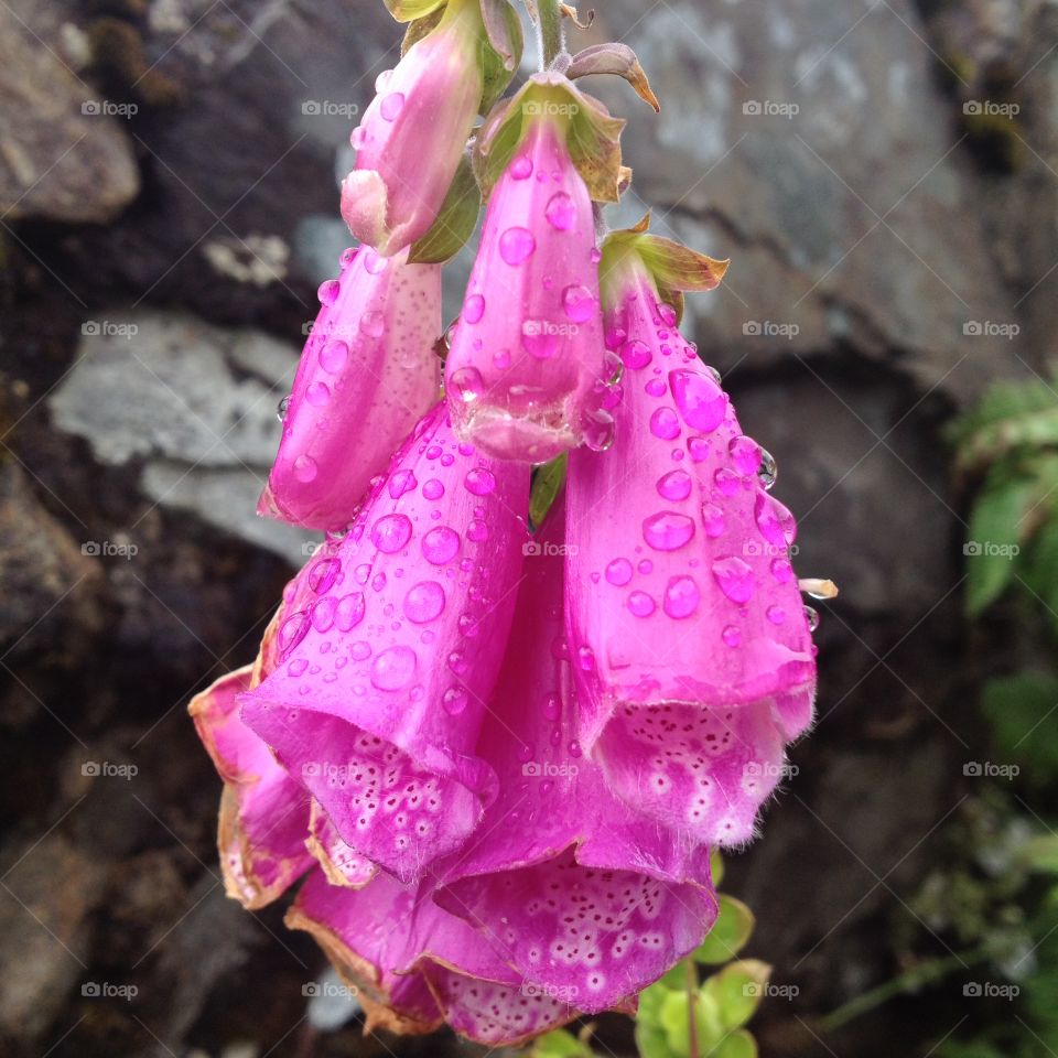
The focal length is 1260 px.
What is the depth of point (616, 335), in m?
0.10
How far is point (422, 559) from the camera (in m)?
0.10
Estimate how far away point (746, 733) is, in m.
0.09
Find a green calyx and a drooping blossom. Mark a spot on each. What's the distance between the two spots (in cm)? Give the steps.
Green calyx: pixel (572, 123), depth ≈ 9.7 cm
Drooping blossom: pixel (681, 592), depth ≈ 9.3 cm
Difference across the image ≈ 3.7 cm
Depth difference = 9.7 − 9.3 = 0.4 cm
Total distance = √(difference across the image² + depth difference²) = √(3.7² + 0.4²) = 3.7 cm
